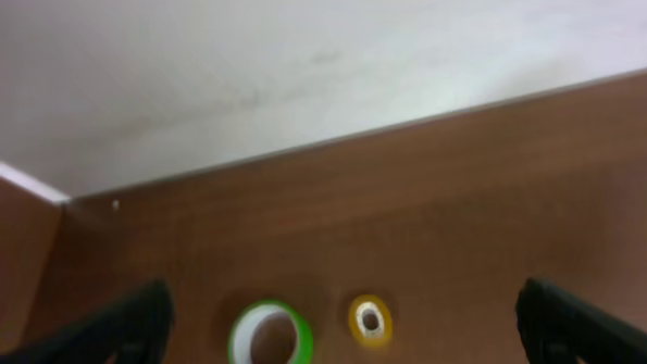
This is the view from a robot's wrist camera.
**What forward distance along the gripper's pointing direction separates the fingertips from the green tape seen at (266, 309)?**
23.9 cm

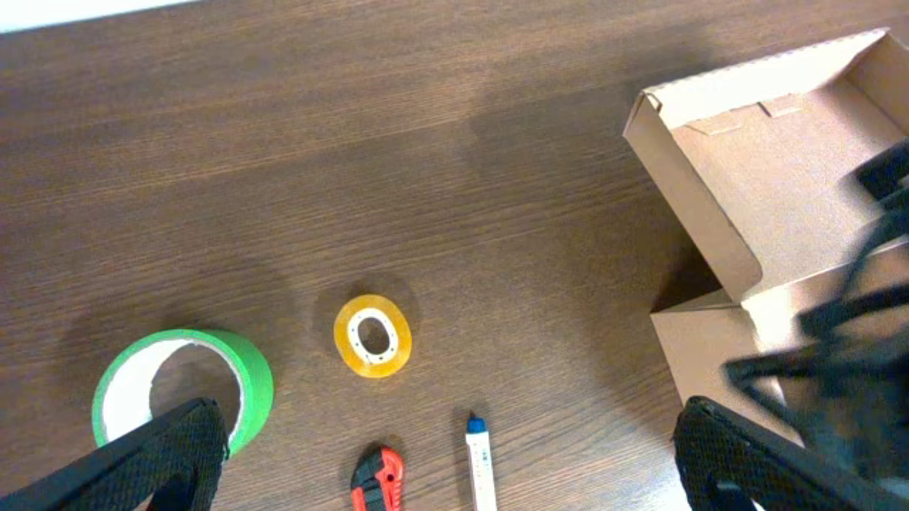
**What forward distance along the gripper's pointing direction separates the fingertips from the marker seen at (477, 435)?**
16.3 cm

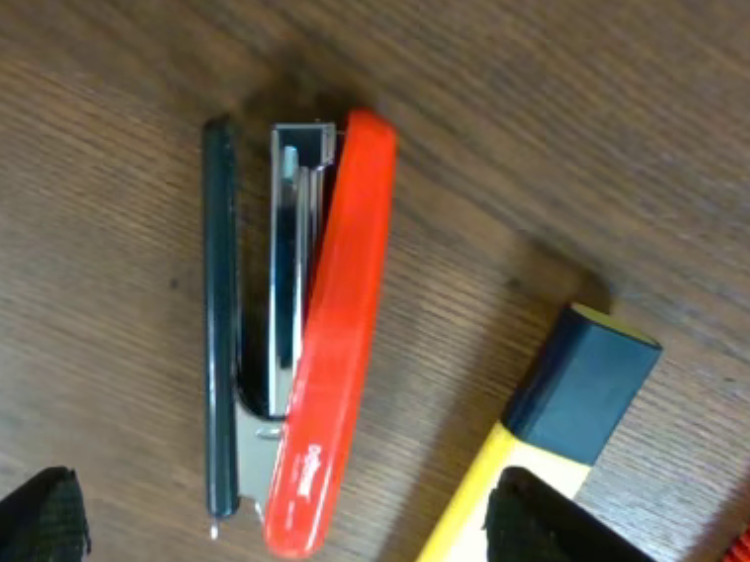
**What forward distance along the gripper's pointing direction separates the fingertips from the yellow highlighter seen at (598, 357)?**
5.1 cm

